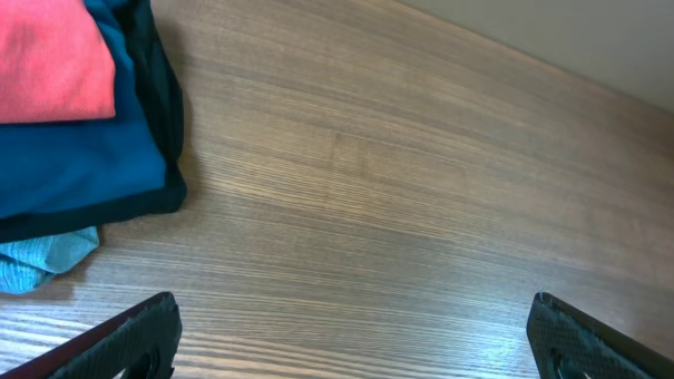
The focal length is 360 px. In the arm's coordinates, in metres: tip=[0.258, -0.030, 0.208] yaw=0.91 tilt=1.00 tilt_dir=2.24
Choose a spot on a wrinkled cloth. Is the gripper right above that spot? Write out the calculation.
Wrinkled cloth: at (157, 83)
Where the gripper would land: (254, 354)
Gap right in the picture ≈ -0.112 m
Gap up in the picture ≈ 0.196 m
Picture right, in the arm's axes = (cos(yaw), sin(yaw)) = (cos(0.91), sin(0.91)) = (0.614, 0.790)
Picture up, in the arm's axes = (-sin(yaw), cos(yaw)) = (-0.790, 0.614)
Move = gap right × picture right + gap up × picture up = -0.112 × (0.614, 0.790) + 0.196 × (-0.790, 0.614) = (-0.224, 0.032) m
Goal = tip + move = (0.258, -0.030) + (-0.224, 0.032) = (0.034, 0.002) m
Distance to move = √((-0.224)² + 0.032²) = 0.226 m
Lined up (within 0.02 m)? 0.226 ≥ 0.02, so no
